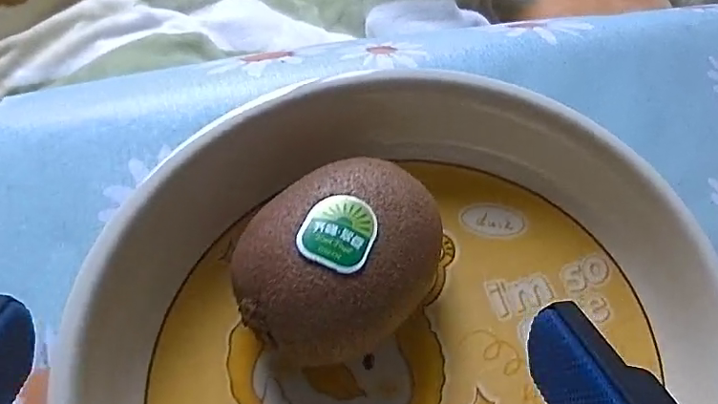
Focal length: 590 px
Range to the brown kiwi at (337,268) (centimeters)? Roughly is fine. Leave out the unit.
14

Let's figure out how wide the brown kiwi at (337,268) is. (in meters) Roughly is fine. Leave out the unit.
0.06

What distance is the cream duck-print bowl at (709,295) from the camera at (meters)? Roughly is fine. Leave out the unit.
0.15

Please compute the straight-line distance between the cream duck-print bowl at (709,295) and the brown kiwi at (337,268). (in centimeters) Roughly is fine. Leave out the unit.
12

